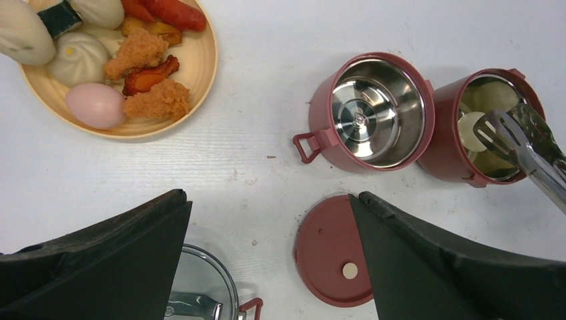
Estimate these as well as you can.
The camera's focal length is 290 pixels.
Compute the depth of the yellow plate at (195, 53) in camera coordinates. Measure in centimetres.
Maybe 35.0 centimetres.

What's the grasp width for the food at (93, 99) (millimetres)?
About 52 millimetres.

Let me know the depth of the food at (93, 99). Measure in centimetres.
Approximately 28.6 centimetres.

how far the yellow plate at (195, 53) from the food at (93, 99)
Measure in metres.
Approximately 0.127 metres.

